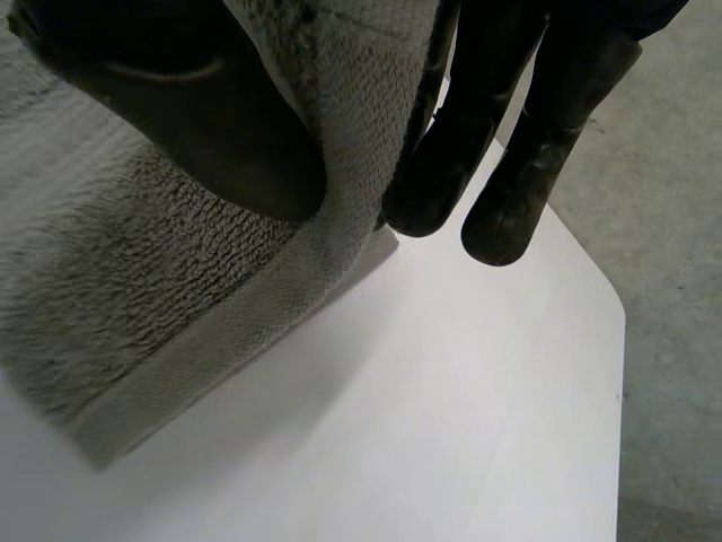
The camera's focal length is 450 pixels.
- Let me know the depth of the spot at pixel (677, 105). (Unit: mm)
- 526 mm
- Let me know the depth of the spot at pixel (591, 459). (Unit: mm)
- 361 mm
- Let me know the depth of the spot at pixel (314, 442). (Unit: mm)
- 197 mm
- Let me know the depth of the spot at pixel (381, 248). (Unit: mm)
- 307 mm
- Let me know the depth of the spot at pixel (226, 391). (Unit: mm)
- 182 mm
